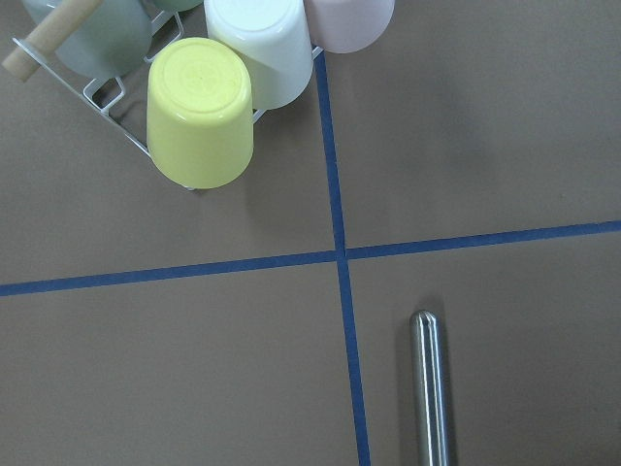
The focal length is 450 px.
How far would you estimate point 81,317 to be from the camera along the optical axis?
0.397 metres

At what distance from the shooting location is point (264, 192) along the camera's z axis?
0.408m

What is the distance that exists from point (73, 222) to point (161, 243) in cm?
8.2

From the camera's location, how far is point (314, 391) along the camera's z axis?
0.392 m

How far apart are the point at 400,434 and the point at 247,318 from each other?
0.542ft

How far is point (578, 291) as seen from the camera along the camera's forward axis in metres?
0.401

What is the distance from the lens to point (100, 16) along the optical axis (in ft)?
0.943

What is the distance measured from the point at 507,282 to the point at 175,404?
0.311 meters

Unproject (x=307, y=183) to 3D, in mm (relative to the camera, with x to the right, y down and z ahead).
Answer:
(-4, -48, 409)

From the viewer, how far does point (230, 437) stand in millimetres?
389

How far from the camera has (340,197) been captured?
0.408 metres

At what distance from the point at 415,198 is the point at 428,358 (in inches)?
5.51

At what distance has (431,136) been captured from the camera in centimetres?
41.3

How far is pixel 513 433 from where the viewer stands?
15.37 inches

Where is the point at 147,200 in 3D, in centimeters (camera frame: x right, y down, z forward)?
(-14.8, -3.2, 40.6)

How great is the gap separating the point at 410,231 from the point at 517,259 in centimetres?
9.8

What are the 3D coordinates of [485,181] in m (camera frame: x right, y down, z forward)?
(0.158, -0.050, 0.410)

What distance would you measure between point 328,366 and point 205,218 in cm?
17.0
